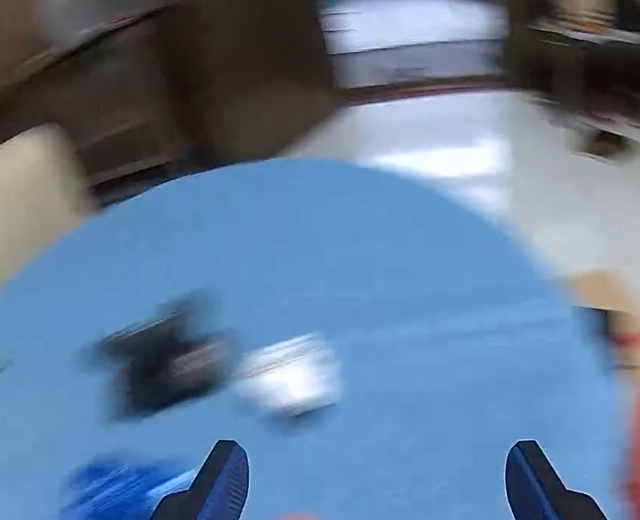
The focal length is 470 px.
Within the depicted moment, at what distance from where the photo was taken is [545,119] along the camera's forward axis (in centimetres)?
213.8

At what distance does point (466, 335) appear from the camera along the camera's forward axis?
39.0 centimetres

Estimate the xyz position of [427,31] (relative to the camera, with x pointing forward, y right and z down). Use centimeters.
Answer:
(274.6, 64.8, -151.7)

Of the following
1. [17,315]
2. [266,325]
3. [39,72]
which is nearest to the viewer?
[266,325]

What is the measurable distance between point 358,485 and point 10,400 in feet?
1.501

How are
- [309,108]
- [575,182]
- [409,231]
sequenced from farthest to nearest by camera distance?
[309,108] > [575,182] > [409,231]

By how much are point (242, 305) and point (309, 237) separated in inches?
4.90

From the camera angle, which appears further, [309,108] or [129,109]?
[309,108]

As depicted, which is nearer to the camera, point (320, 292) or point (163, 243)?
point (320, 292)

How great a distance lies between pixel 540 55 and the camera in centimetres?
235.7

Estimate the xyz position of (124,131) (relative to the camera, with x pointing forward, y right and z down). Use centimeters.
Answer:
(214.7, -98.0, -66.4)

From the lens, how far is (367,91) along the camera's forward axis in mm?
2860

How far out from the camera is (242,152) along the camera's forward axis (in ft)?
7.066

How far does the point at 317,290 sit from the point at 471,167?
1578 mm

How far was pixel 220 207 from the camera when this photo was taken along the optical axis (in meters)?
0.681

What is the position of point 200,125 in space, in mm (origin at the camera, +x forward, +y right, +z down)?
(2210, -593, -675)

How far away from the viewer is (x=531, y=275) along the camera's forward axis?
429 mm

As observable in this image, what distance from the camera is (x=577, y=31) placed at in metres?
1.826

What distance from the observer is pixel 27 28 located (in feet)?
7.691

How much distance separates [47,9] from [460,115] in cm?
261.1

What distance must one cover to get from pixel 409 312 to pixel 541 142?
1882 millimetres

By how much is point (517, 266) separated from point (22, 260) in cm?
93.0
